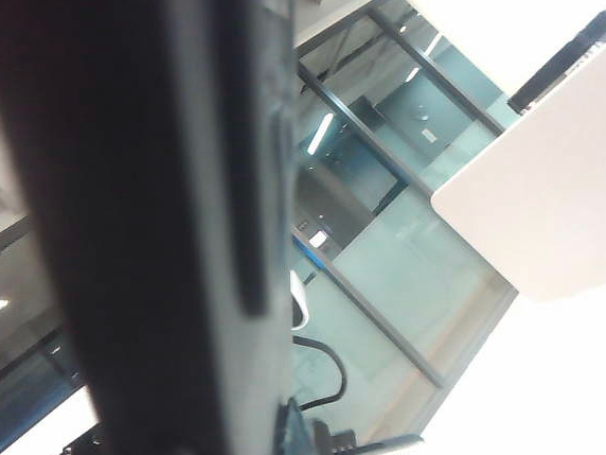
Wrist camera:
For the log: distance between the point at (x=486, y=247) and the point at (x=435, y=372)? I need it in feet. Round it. 9ft
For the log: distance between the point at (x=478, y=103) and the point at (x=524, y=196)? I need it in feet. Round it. 12ft
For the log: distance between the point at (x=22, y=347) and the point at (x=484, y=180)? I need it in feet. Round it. 10ft
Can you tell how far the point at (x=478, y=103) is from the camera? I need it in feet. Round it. 13ft
